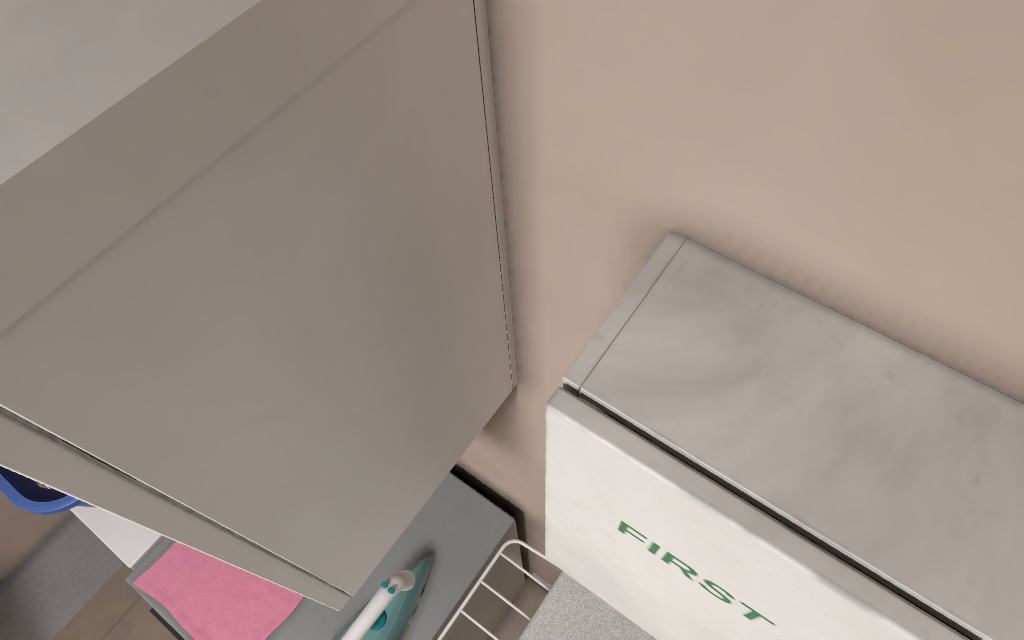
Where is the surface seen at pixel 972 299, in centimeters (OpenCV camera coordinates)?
(23.2, -1.0, 32.5)

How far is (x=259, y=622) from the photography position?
50.78 inches

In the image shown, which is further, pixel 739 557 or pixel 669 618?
pixel 669 618

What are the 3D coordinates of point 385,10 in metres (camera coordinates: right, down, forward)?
(-0.061, -0.148, 0.309)

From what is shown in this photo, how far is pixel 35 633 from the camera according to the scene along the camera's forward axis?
2.091 m

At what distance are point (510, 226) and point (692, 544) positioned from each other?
288 millimetres

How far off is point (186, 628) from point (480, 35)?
1354mm

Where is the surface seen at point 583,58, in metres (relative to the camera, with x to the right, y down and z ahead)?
(0.040, -0.147, 0.361)

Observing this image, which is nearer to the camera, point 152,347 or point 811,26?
point 811,26

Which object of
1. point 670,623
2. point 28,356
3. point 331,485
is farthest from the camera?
point 670,623

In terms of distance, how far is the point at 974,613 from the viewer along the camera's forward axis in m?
0.302

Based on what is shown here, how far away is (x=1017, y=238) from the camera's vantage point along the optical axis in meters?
0.287

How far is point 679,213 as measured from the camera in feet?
1.338

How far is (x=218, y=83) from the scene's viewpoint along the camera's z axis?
0.834 ft

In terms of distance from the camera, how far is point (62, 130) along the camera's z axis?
0.718 feet

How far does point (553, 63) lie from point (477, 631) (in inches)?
66.64

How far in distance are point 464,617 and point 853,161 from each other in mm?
1394

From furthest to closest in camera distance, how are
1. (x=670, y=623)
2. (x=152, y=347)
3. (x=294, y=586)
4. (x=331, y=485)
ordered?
1. (x=670, y=623)
2. (x=294, y=586)
3. (x=331, y=485)
4. (x=152, y=347)

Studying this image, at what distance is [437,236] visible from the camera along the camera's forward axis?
0.461 m

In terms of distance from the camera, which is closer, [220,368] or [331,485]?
[220,368]

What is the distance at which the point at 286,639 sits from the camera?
4.184 feet

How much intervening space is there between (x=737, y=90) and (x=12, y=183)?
0.990 ft

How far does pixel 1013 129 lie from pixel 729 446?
18.9cm
